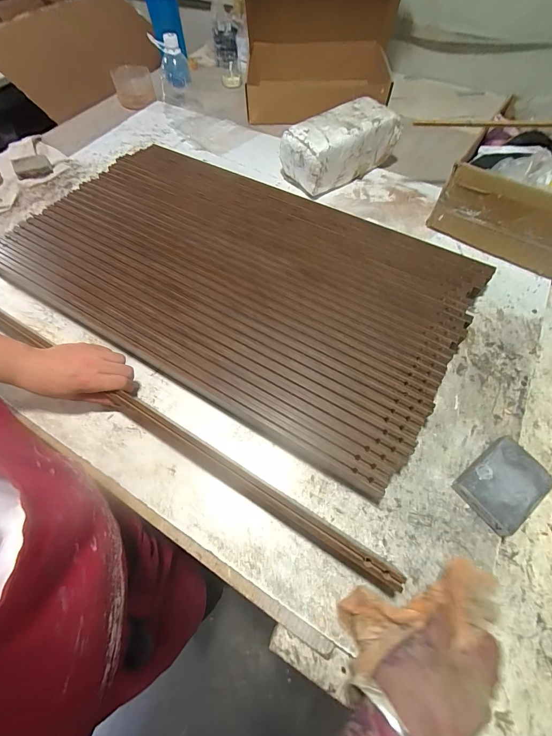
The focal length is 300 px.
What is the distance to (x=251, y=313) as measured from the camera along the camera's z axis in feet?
1.494

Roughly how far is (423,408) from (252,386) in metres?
0.220

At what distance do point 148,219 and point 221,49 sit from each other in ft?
2.939

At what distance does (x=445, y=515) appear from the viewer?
1.203 feet

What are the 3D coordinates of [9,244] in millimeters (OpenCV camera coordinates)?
(-480, -223, 535)

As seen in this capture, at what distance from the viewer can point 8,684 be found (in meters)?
0.145

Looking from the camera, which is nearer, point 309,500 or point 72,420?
point 309,500

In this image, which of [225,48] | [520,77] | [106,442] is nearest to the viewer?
[106,442]

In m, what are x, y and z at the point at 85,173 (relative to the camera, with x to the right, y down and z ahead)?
(-0.471, -0.481, 0.732)

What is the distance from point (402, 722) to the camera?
222 mm

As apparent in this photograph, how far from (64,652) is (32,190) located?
0.893 metres

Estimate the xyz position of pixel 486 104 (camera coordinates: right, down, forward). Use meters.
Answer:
(0.598, -0.751, 0.854)

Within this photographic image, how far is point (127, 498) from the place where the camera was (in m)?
0.370

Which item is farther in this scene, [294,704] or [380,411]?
[294,704]

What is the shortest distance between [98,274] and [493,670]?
0.659 metres

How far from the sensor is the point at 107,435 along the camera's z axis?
40.6 cm

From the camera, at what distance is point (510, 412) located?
42.9cm

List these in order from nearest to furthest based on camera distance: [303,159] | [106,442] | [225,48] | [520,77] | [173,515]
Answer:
1. [173,515]
2. [106,442]
3. [303,159]
4. [520,77]
5. [225,48]

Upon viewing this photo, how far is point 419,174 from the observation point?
73.8 centimetres

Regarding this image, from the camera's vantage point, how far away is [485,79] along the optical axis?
89.9cm

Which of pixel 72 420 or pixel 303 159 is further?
pixel 303 159

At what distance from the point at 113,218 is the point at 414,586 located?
28.84 inches

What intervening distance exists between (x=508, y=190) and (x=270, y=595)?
66.9 centimetres
